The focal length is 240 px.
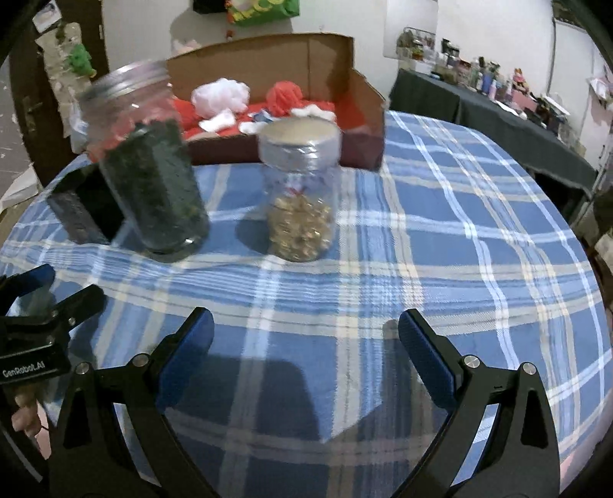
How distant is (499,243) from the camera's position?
14.7 centimetres

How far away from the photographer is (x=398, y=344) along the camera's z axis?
10.8 centimetres

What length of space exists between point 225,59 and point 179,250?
39.0 cm

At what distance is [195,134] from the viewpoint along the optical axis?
30.0 centimetres

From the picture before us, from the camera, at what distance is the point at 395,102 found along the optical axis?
3.471 ft

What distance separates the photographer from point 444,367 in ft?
0.205

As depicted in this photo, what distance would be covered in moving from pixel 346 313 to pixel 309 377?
0.130 ft

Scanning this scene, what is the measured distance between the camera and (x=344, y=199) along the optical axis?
0.185 m

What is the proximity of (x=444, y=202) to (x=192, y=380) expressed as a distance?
23.0cm

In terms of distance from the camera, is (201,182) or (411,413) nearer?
(411,413)

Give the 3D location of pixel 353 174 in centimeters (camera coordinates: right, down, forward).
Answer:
(4.5, -6.4, 20.7)

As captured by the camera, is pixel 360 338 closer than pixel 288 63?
Yes

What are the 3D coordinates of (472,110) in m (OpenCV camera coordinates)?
(0.530, -0.420, 0.511)

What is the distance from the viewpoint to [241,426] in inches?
3.22

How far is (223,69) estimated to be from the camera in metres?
0.334

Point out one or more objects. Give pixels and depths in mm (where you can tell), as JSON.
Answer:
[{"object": "tin", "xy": [84, 215]}, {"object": "box", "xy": [368, 115]}, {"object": "green jar", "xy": [151, 165], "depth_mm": 101}, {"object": "gold-filled jar", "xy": [301, 195], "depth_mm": 115}]

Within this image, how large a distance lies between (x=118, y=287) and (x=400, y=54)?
56.90 inches

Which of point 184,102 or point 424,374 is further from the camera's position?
point 184,102
